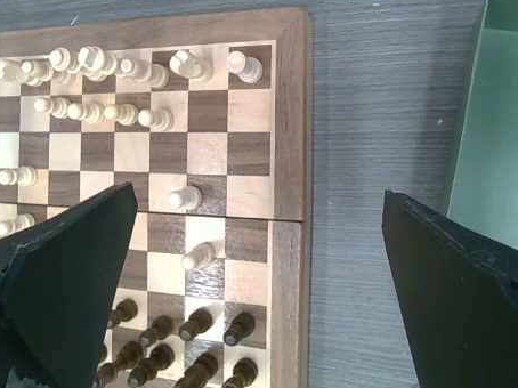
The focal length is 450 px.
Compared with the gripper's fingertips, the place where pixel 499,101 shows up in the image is higher.
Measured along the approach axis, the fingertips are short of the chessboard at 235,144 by 117 mm.
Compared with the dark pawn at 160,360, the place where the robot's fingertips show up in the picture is higher.
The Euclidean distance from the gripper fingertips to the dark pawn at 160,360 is 216 mm.
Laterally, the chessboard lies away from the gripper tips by 17 mm left.
